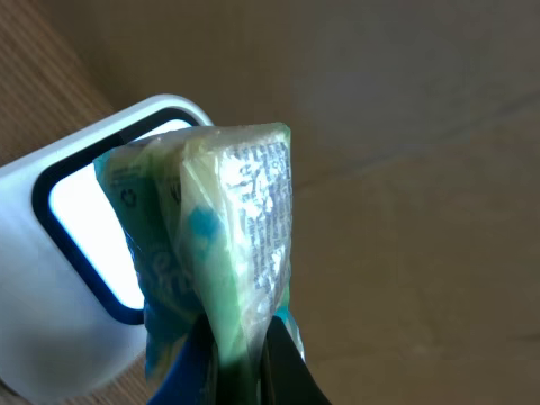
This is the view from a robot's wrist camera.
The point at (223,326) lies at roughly 7.2 centimeters from the camera.
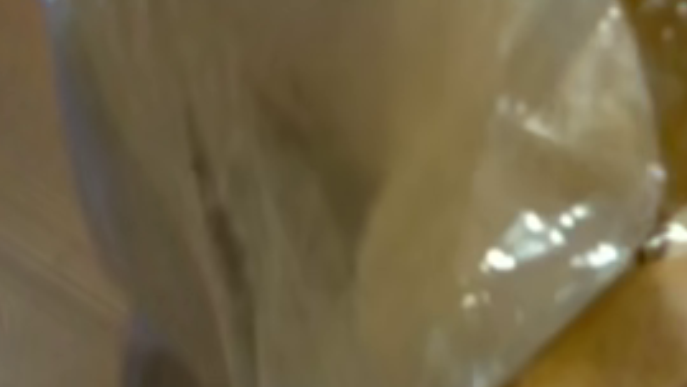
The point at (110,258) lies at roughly 35.1 centimeters from the camera.
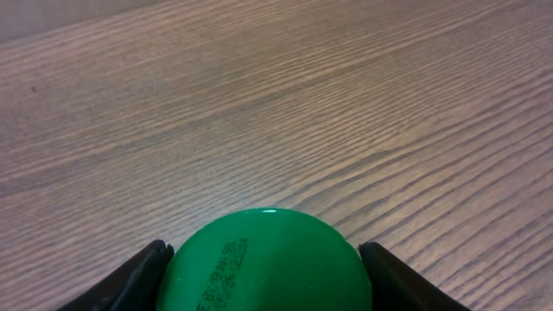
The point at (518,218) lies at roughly 18.5 centimeters from the camera.
